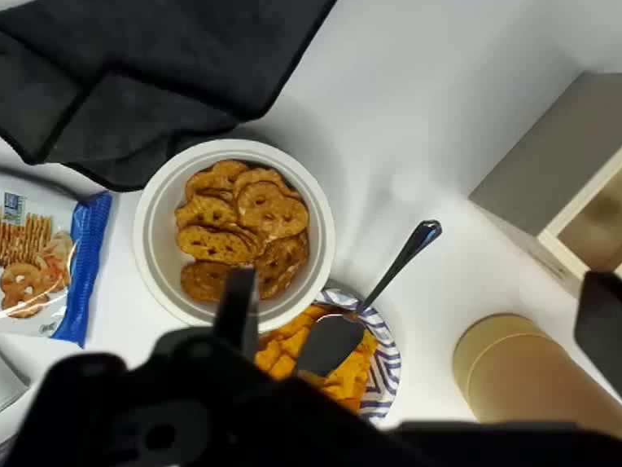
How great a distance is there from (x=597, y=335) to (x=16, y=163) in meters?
0.470

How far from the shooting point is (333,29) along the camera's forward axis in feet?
1.575

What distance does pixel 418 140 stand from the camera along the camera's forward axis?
507mm

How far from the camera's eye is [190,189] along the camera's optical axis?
1.562ft

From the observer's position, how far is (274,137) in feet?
1.636

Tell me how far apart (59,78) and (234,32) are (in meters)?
0.140

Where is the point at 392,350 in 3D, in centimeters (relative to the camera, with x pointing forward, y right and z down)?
(51.8, 7.0, 10.0)

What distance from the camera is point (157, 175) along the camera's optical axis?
1.484 feet

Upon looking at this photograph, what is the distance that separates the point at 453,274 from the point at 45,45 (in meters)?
0.389

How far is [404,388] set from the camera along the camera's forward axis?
564mm

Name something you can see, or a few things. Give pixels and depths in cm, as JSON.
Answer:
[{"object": "white bowl", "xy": [158, 253], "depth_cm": 47.2}]

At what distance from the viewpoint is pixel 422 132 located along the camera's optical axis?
50.6cm

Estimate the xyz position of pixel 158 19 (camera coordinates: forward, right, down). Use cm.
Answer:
(46.2, -11.9, -16.7)

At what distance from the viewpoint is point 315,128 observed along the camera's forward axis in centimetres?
49.9

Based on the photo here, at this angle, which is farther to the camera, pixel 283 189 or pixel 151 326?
pixel 151 326

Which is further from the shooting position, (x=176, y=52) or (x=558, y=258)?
(x=176, y=52)

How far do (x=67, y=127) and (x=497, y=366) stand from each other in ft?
1.271

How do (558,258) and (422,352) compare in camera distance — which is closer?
(558,258)
